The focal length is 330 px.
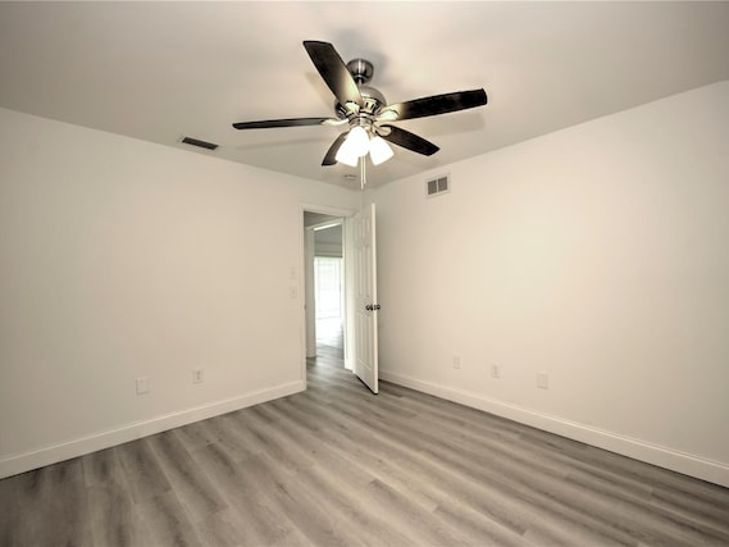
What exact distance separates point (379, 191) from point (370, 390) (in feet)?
8.08

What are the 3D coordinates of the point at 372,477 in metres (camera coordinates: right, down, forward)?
(0.06, 1.34, 2.19)

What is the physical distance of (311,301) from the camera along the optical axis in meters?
5.52

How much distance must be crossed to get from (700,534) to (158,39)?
145 inches

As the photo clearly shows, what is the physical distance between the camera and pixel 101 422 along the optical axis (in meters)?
2.71

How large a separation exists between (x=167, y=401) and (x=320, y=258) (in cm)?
675

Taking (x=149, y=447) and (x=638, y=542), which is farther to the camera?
(x=149, y=447)

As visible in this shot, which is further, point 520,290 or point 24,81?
point 520,290

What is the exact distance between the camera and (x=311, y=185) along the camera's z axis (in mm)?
4020

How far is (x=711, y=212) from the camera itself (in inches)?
78.3

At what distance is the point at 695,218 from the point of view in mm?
2049

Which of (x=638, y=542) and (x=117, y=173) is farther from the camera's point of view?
(x=117, y=173)

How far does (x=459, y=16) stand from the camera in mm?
1496

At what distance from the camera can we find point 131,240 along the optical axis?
287cm

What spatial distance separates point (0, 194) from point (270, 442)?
2591 millimetres

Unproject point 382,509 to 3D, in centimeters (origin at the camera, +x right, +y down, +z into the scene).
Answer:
(11, 134, 189)

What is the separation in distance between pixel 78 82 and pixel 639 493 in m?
4.18

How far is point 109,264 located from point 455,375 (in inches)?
129

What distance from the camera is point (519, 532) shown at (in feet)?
5.45

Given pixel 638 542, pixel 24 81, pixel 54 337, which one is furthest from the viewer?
pixel 54 337

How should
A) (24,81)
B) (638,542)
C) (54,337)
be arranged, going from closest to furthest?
(638,542) → (24,81) → (54,337)

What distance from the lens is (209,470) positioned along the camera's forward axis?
2345 millimetres

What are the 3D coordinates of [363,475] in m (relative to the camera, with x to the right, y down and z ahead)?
(0.00, 1.35, 2.21)
